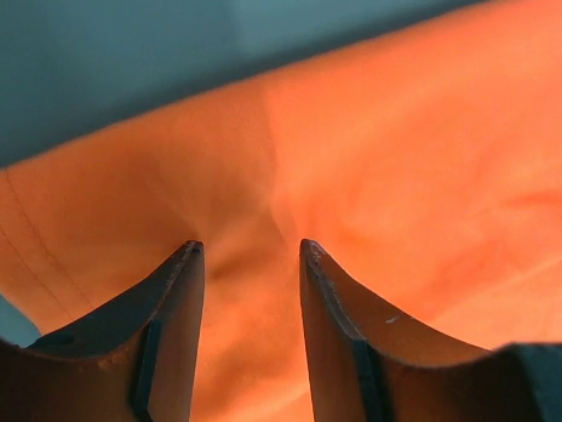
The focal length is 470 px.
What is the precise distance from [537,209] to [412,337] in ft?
0.465

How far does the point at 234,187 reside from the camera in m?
0.136

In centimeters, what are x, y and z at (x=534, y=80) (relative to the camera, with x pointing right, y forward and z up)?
(8.7, 16.6, 4.5)

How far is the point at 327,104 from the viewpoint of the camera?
0.138 metres

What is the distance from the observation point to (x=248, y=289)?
6.12 inches

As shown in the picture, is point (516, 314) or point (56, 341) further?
point (516, 314)

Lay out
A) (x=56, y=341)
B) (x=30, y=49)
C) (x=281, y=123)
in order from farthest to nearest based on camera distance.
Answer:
(x=281, y=123) → (x=30, y=49) → (x=56, y=341)

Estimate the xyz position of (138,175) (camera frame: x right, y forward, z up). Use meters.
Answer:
(-0.039, 0.126, 0.010)

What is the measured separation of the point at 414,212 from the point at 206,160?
8.0cm

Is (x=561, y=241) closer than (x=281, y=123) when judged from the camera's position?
No

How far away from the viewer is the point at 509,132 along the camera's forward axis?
0.561 feet

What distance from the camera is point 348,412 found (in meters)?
0.075

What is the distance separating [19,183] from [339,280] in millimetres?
83

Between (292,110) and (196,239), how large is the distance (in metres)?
0.047

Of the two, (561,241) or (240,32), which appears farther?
(561,241)

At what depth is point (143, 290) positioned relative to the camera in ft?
0.331

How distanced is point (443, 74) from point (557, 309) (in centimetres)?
14.2

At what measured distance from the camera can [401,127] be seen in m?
0.152

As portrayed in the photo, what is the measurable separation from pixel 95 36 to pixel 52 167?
0.116ft

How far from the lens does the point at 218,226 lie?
141 millimetres

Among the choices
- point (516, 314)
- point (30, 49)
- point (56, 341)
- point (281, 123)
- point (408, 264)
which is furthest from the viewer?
point (516, 314)

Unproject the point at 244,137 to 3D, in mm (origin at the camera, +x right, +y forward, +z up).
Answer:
(-10, 132, 21)

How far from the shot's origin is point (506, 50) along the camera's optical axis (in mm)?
155
